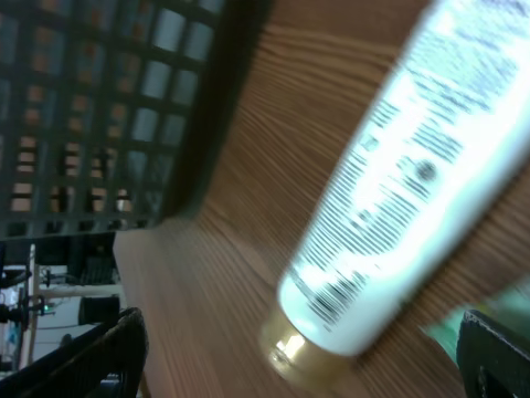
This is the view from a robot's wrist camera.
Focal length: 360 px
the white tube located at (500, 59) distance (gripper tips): 11.1 centimetres
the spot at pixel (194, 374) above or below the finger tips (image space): below
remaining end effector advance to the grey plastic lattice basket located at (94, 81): 17.9 centimetres
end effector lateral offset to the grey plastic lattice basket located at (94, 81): left 14.1 centimetres
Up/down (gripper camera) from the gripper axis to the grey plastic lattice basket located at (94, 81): up
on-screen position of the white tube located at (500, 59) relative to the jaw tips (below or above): above
